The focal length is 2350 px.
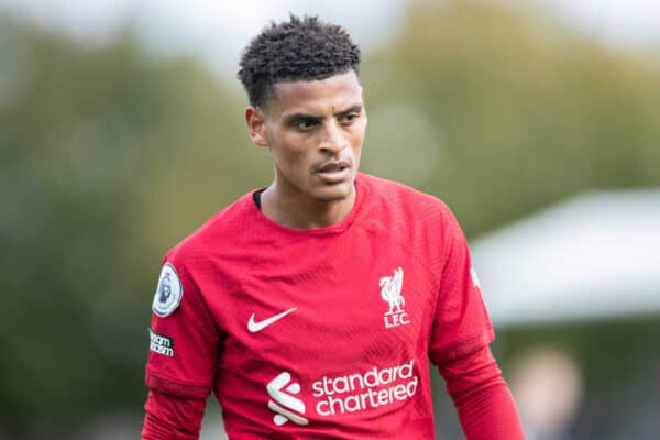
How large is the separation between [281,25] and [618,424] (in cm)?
1605

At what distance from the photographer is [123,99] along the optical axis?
51.7 m

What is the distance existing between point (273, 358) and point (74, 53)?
4380 centimetres

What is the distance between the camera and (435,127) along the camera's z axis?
59344mm

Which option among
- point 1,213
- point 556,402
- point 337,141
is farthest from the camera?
point 1,213

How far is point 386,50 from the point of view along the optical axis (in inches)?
2493

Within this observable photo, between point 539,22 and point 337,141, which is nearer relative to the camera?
point 337,141

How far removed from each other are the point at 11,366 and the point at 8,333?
0.70 meters

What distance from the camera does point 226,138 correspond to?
53781mm

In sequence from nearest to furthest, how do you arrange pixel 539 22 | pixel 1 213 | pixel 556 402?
pixel 556 402 → pixel 1 213 → pixel 539 22

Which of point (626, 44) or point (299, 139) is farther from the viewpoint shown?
point (626, 44)

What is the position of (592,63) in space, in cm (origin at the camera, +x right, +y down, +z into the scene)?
(674, -403, 6041)

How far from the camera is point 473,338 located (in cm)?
917

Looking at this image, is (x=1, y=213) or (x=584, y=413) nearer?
(x=584, y=413)

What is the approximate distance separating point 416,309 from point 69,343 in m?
40.3

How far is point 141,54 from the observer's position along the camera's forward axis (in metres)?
52.5

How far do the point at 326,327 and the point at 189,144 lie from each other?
4412cm

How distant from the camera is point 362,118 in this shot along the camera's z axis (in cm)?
891

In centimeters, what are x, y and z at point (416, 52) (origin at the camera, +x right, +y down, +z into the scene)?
(230, -447, 6275)

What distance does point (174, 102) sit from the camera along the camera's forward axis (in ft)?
173

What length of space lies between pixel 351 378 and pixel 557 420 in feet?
38.9

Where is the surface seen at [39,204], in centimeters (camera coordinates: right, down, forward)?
(-619, -34, 5003)

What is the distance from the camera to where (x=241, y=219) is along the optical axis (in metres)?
9.29
